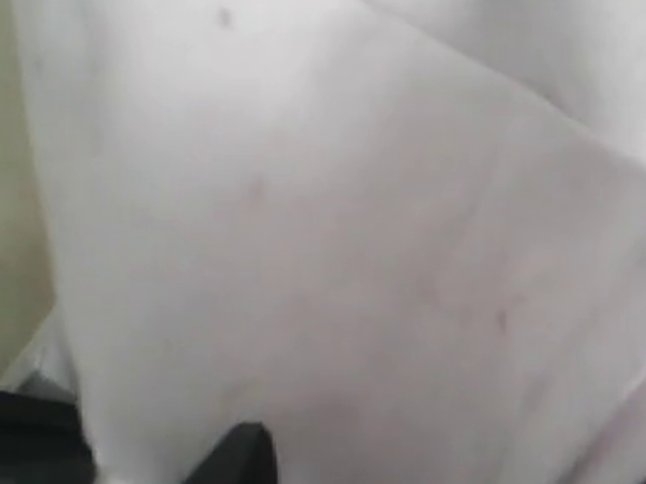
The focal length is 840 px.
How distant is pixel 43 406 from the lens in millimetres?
169

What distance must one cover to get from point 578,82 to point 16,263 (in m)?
0.143

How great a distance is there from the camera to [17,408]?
16.6 cm

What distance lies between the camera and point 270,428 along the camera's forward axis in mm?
142

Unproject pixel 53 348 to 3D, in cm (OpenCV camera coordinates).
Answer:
(-5.4, 2.1, 17.5)

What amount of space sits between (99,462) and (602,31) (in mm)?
120

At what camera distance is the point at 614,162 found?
0.120 meters

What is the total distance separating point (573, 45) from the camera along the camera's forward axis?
0.416 feet

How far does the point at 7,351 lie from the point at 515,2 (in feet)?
0.482

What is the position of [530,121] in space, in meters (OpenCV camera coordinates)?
(0.033, -0.019, 0.130)

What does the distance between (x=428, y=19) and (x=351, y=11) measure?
14 millimetres

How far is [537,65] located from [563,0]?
1.0 centimetres

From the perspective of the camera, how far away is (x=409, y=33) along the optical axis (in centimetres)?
14.3

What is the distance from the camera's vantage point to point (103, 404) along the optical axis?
0.539 feet

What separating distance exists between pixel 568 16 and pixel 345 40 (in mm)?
40

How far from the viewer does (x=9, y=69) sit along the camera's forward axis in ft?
0.702

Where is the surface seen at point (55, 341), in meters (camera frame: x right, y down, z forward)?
(-0.053, 0.020, 0.175)

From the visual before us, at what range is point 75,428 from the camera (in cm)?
16.8
